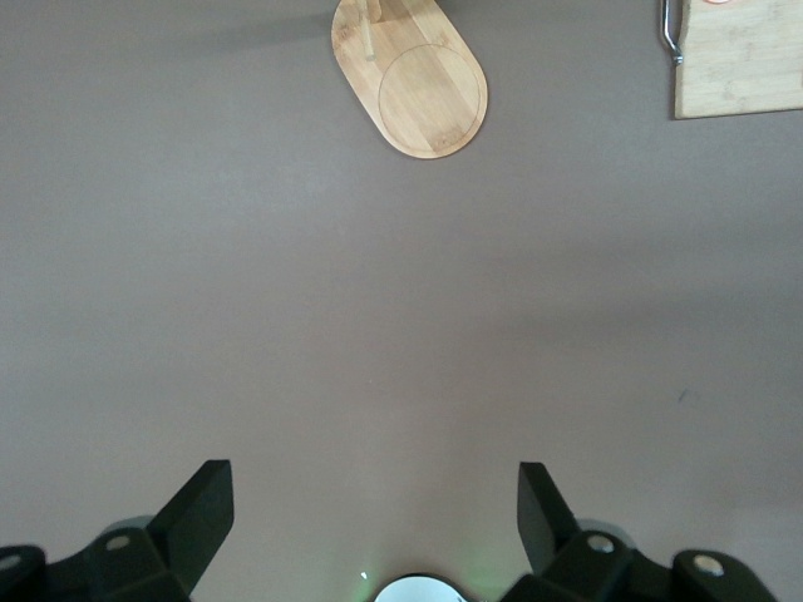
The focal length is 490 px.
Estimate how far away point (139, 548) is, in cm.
10.3
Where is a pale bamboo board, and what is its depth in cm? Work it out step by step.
Position in the image: (422, 90)
Endpoints: (360, 102), (460, 35)
Span in pixels = sqrt((460 - 360)^2 + (102 - 35)^2) = 120 px
Physical span: about 13.9 cm
Distance = focal length * physical span / span in pixels = 490 * 13.9 / 120 = 56.8 cm
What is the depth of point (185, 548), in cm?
12.0
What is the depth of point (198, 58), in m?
0.59
